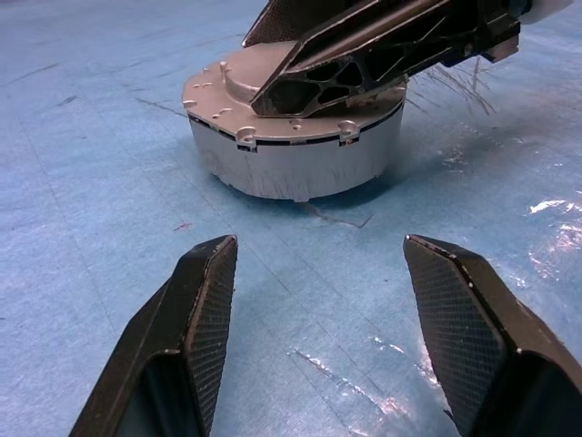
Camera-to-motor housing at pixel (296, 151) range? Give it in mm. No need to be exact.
125 millimeters.
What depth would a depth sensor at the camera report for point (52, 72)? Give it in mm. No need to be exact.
264 millimeters.
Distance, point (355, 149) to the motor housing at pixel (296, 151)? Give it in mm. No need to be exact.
21 millimeters.
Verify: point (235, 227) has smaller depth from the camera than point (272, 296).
No.
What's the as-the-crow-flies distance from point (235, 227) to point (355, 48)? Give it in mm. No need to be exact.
78 millimeters.
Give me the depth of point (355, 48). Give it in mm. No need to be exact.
105 millimeters.
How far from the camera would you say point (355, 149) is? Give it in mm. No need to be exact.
130 millimeters.
